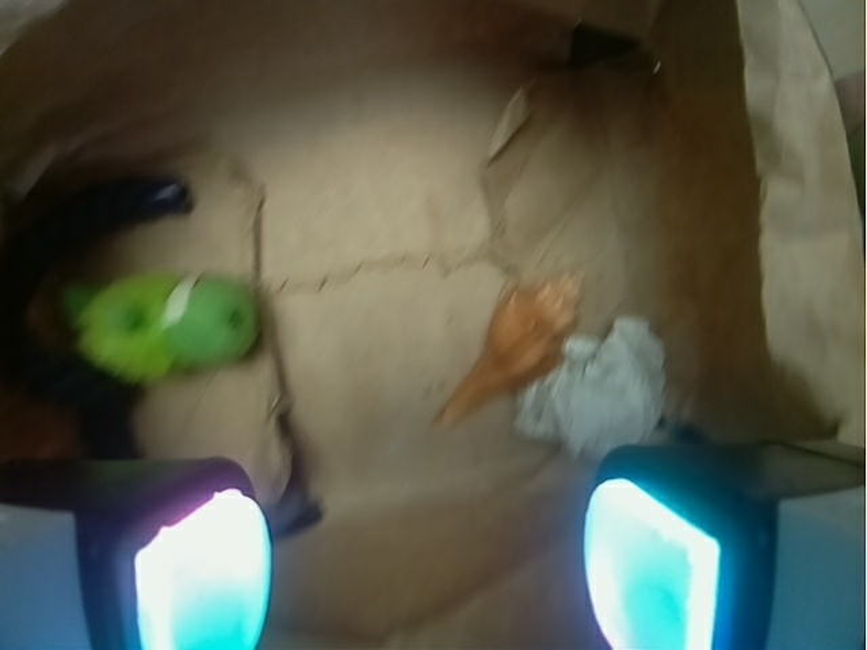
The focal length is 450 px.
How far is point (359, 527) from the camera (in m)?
0.187
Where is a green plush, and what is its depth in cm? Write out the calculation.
Position in the image: (155, 325)
Edge pixels: (79, 339), (256, 311)
Apparent size = sqrt((256 - 79)**2 + (339 - 311)**2) = 179 px
True size ~ 6.5 cm
Depth = focal length * true size / apparent size = 450 * 6.5 / 179 = 16.3 cm
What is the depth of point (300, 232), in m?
0.189
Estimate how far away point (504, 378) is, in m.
0.177
